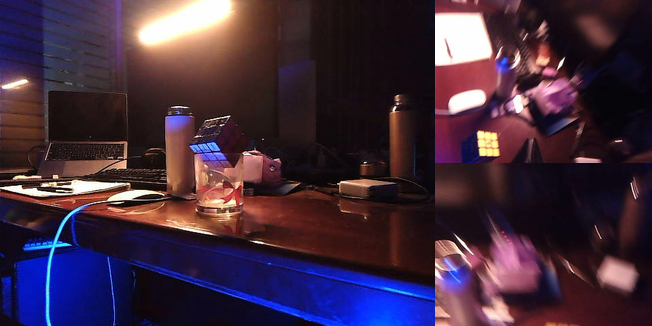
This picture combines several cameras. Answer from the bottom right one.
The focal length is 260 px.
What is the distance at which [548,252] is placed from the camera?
816 millimetres

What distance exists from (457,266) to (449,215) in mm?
512

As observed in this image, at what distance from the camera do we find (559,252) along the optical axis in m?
0.818

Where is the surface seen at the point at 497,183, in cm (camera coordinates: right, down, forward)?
(-13.0, -17.1, 76.1)

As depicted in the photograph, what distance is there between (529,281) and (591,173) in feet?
1.321

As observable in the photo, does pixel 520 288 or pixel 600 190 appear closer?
pixel 520 288

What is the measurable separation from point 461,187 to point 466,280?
1.204ft

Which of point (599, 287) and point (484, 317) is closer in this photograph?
point (484, 317)

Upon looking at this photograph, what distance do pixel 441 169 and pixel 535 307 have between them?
0.444 m

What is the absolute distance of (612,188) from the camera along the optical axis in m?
0.864

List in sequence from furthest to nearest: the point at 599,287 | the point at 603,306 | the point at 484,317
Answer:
the point at 599,287, the point at 603,306, the point at 484,317

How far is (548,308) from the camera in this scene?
2.072ft

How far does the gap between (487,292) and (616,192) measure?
513 millimetres

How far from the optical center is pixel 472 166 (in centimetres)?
72.2

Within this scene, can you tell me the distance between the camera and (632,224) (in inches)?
28.82

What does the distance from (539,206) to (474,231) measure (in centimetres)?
23.8

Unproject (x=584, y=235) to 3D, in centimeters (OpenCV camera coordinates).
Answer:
(13.1, -3.0, 88.0)

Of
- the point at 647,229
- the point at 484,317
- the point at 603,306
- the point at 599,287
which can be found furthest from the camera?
the point at 647,229

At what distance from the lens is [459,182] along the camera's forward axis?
74.3cm

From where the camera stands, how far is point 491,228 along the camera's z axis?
793 mm

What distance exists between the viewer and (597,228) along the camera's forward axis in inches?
31.91

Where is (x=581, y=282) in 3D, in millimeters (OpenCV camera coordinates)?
(102, 103, 708)
